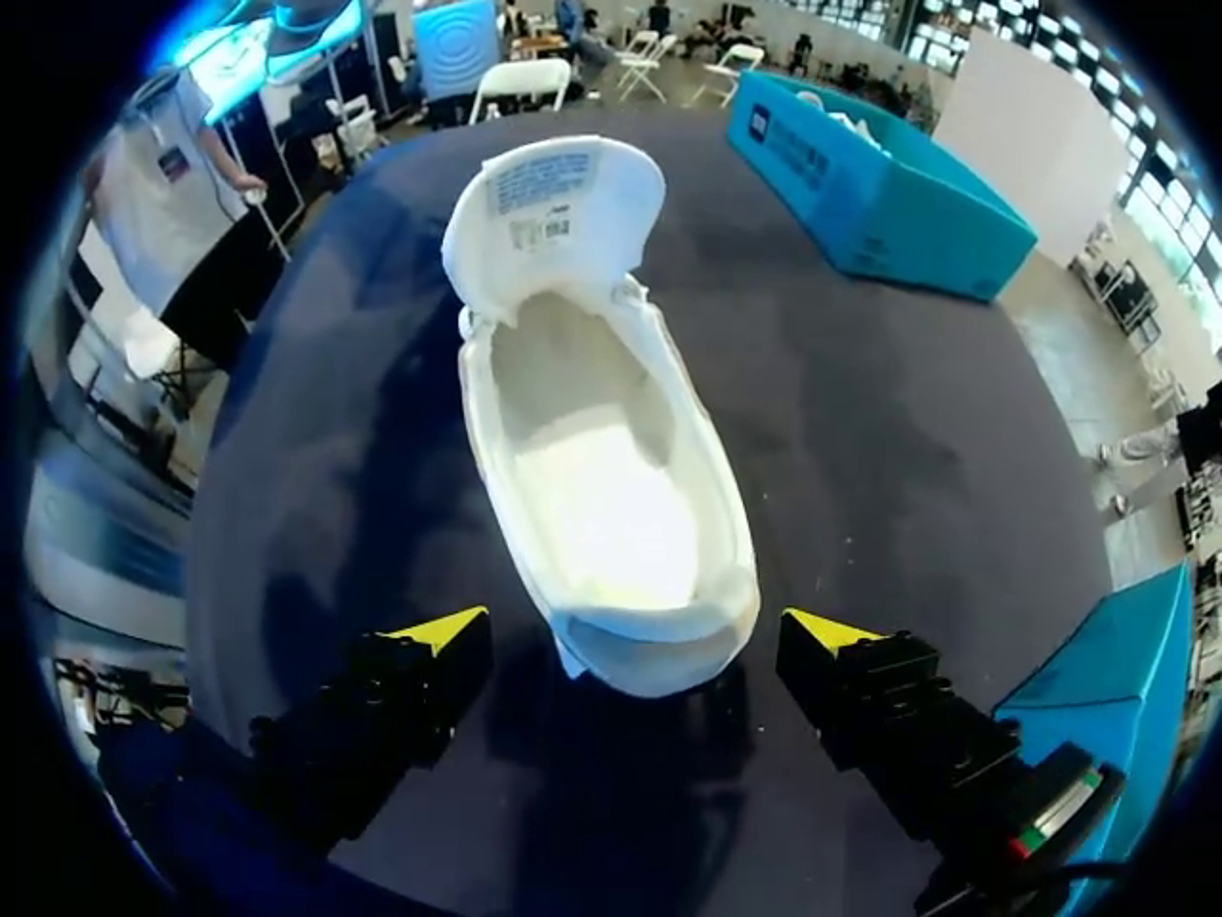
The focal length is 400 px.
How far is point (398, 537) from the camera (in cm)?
20.5
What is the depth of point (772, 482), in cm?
23.3
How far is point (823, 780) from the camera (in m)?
0.160
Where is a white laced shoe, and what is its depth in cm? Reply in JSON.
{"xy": [602, 480], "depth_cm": 21.3}
